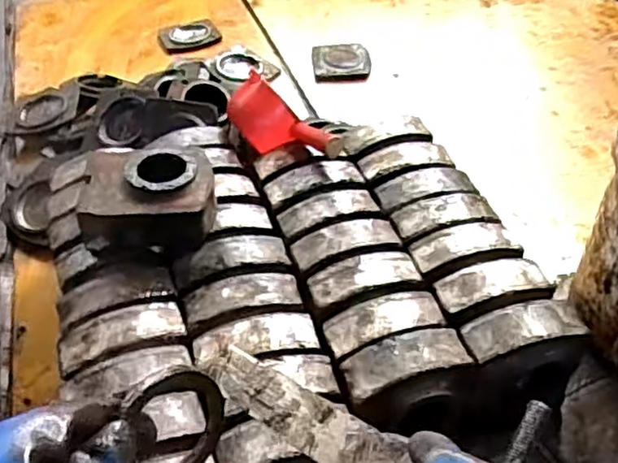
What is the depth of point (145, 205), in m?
0.89
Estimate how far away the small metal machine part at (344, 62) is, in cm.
157.7
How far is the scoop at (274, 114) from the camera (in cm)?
107.1
